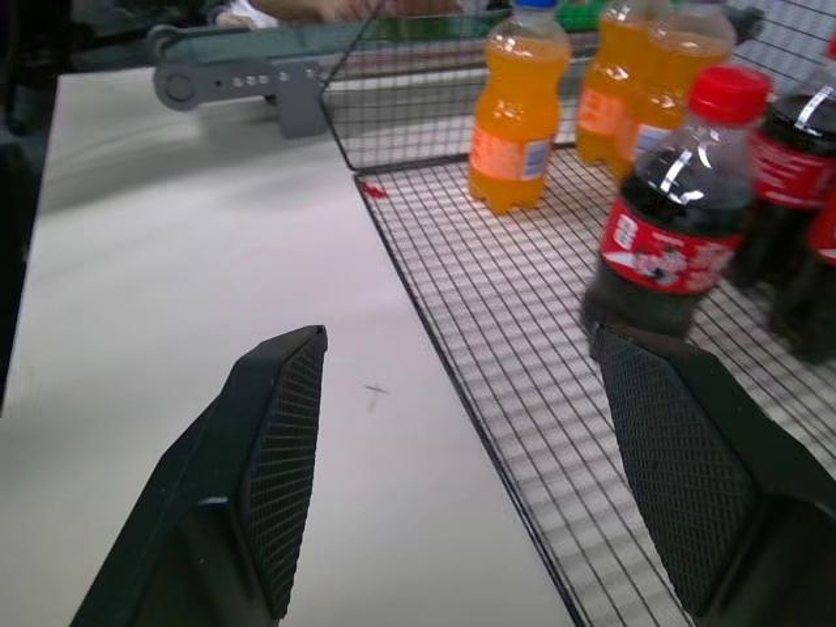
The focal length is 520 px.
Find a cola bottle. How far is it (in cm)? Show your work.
Position in the image: (681, 212)
Edge pixels: (623, 182), (744, 228)
Apparent span = sqrt((744 - 623)**2 + (228 - 182)**2) = 129 px
Real span ~ 5.6 cm
Depth = focal length * real span / apparent span = 520 * 5.6 / 129 = 22.6 cm
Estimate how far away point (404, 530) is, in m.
0.224
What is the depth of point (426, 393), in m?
0.280
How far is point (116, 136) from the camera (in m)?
0.488
